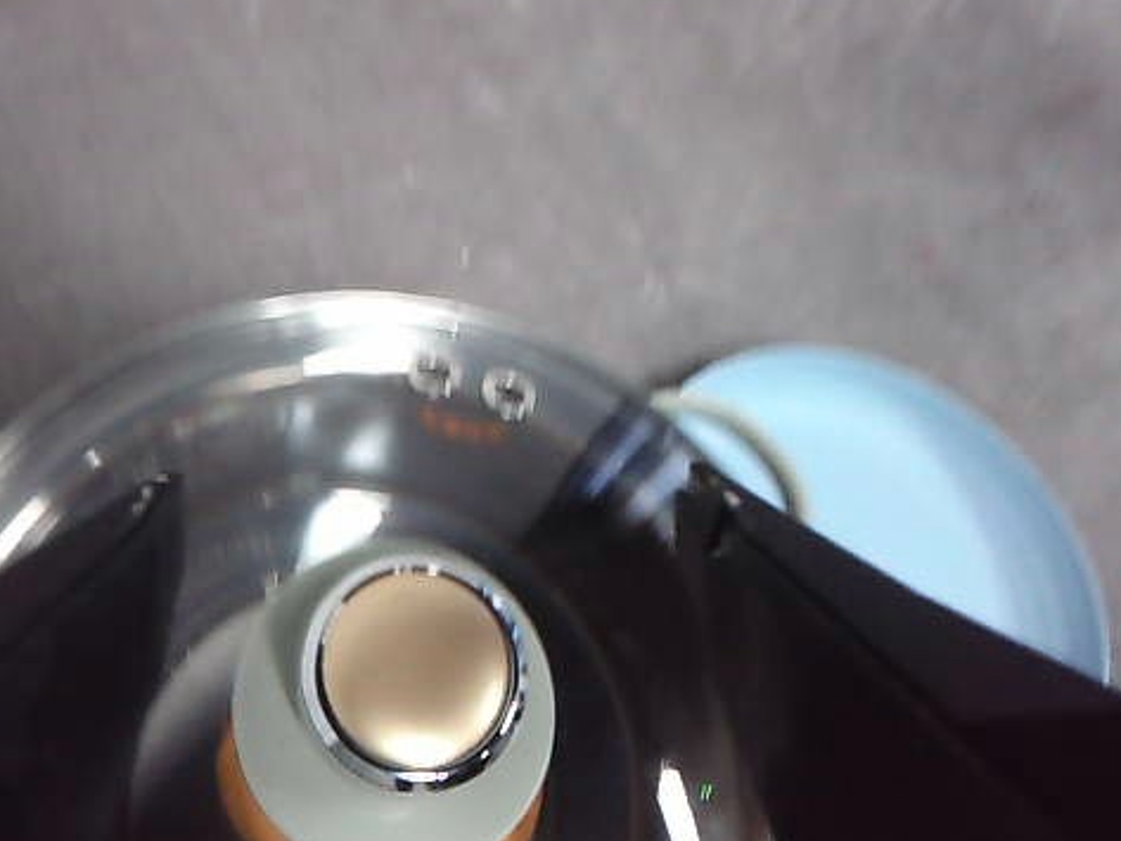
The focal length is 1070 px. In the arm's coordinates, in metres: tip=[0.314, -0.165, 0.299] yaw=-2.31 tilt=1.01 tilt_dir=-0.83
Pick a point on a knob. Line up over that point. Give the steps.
Knob: at (418, 671)
Spot straight below the gripper: (365, 714)
Gap right in the image ≈ 0.010 m
Gap up in the image ≈ 0.009 m
Image right, in the arm's axes = (cos(yaw), sin(yaw)) = (cos(-2.31), sin(-2.31)) = (-0.674, -0.739)
Image up, in the arm's axes = (-sin(yaw), cos(yaw)) = (0.739, -0.674)
Move = gap right * image right + gap up * image up = 0.010 * (-0.674, -0.739) + 0.009 * (0.739, -0.674) = (0.000, -0.013) m
Target = tip + move = (0.314, -0.165) + (0.000, -0.013) = (0.314, -0.178) m
Distance to move = sqrt(0.000^2 + (-0.013)^2) = 0.013 m
Already lined up (within 0.02 m)? 0.013 < 0.02, so yes
